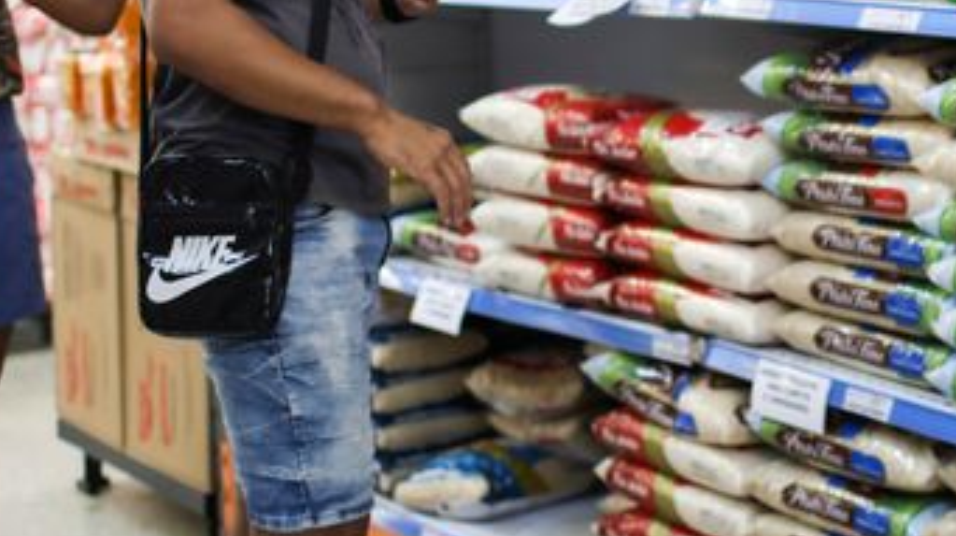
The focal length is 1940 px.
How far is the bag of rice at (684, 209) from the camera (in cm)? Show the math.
Opposite edges: (604, 198), (782, 217)
True size: about 31.9 cm
Size in the image = sqrt((782 - 604)^2 + (217 - 198)^2) = 179 px
Depth = focal length * true size / size in the image = 1940 * 31.9 / 179 = 345.7 cm
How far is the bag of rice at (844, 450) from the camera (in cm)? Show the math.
Opposite edges: (746, 421), (940, 477)
True size: about 33.2 cm
Size in the image = sqrt((940 - 746)^2 + (477 - 421)^2) = 202 px
Depth = focal length * true size / size in the image = 1940 * 33.2 / 202 = 318.9 cm
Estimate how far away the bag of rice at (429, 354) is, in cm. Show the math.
Opposite edges: (370, 354), (487, 342)
True size: about 26.2 cm
Size in the image = sqrt((487 - 370)^2 + (354 - 342)^2) = 118 px
Depth = focal length * true size / size in the image = 1940 * 26.2 / 118 = 430.7 cm
